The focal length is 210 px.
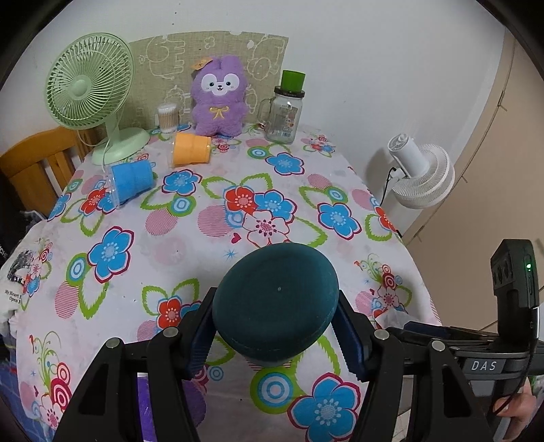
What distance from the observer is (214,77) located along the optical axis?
377 millimetres

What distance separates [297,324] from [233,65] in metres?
0.57

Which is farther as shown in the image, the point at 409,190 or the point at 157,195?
the point at 409,190

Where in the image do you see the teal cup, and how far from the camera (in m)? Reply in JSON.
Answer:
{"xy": [276, 302], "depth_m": 0.085}

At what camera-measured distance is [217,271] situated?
0.26 meters

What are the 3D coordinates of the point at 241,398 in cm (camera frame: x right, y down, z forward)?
(-3.4, 16.6, 16.6)

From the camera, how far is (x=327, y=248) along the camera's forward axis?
305mm

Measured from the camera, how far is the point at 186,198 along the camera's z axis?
1.065ft

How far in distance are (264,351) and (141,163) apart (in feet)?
1.15

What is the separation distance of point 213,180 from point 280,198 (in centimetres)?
12.9

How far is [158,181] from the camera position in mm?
343

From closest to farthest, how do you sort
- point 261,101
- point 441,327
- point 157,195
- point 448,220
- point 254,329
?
point 254,329 < point 441,327 < point 157,195 < point 261,101 < point 448,220

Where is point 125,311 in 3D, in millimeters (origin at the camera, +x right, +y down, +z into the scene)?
(-180, 90, 196)

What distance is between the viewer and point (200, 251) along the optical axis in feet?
0.88

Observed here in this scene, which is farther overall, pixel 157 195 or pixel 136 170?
pixel 157 195

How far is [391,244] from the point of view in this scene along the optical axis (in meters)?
0.33

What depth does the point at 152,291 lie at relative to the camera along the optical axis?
0.22m

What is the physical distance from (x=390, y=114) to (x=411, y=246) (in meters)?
0.94
